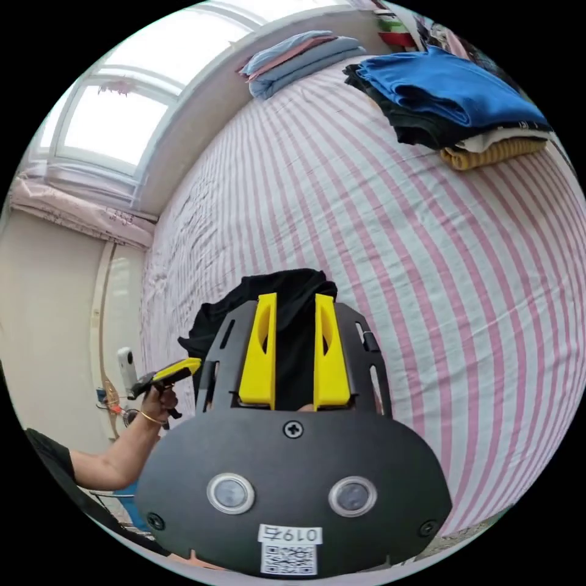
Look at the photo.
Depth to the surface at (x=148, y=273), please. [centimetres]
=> 135.0
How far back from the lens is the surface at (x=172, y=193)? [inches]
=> 50.8
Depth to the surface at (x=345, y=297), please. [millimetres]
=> 243
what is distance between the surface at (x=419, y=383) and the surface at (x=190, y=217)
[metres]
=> 1.024
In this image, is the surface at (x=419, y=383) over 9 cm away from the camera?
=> yes
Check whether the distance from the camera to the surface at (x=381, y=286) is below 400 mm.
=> yes
